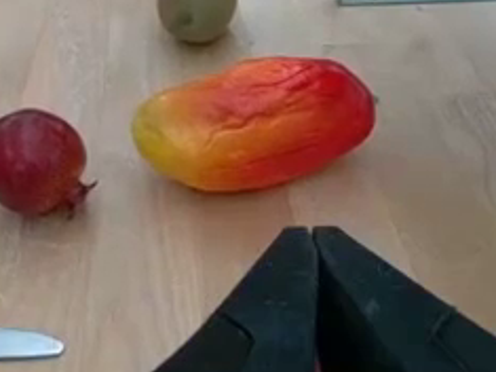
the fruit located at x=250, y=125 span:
113 mm
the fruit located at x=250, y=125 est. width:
60 mm
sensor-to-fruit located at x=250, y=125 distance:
318 mm
